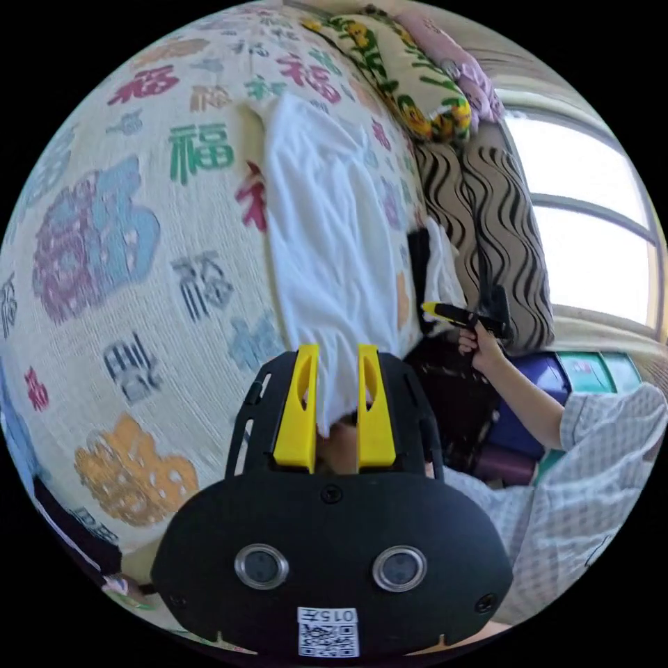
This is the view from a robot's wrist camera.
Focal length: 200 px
Find out if point (200, 212) is farther than 300 millimeters from the camera
=> No
From this vantage point, how far off is the white shirt at pixel (327, 230)? Tell me briefly.
=> The z-distance from the camera to the white shirt at pixel (327, 230) is 308 millimeters.
Which sits closer to the camera, point (323, 374) or point (274, 308), in this frame? Tell me briefly.
=> Between point (323, 374) and point (274, 308), the lens is nearest to point (274, 308).
What's the range from the camera to point (355, 305)? Tell me briefly.
=> In this image, the depth of point (355, 305) is roughly 388 millimeters.
For point (223, 461) and point (391, 220), which is farther from the camera? Tell me briefly.
=> When point (223, 461) and point (391, 220) are compared by camera distance, the farther is point (391, 220).
What distance is point (332, 279) from the camera at? Tell me briefly.
=> The camera sees point (332, 279) at a depth of 332 millimeters.
